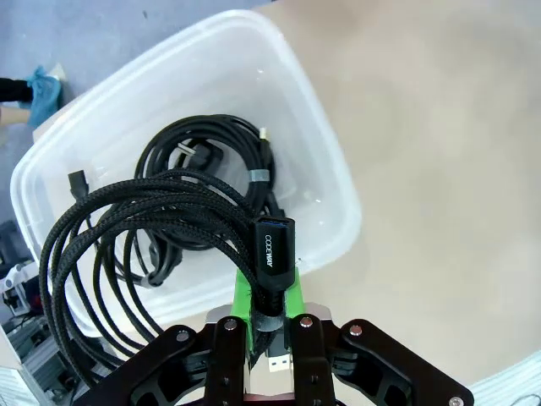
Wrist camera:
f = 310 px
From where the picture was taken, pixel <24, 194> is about 0.27 m away.
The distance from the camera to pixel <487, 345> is 0.34 m.
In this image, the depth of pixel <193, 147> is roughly 0.30 m.
